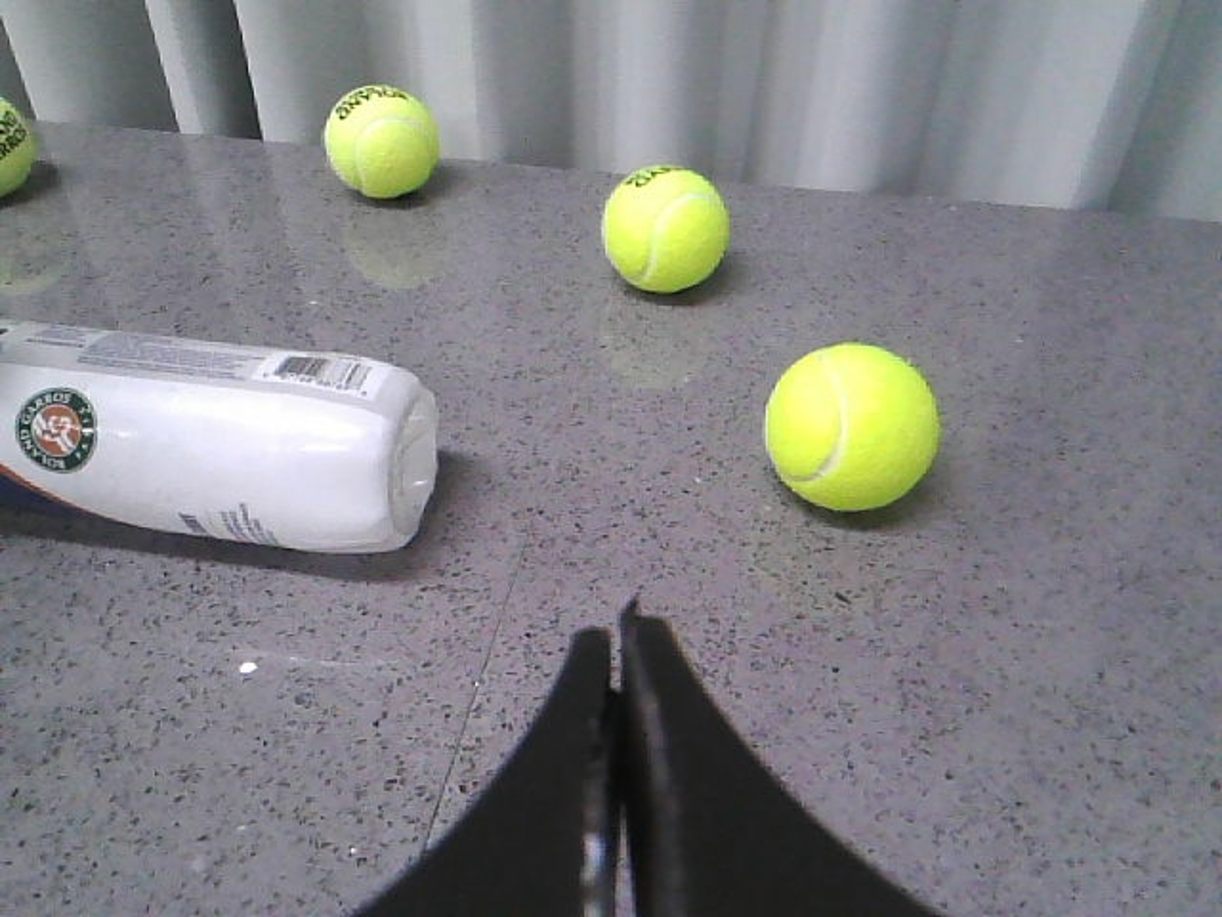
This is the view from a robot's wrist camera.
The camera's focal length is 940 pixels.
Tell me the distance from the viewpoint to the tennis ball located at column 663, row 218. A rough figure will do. I'd say 19 in.
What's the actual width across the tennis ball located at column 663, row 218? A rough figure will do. It's about 3 in across.
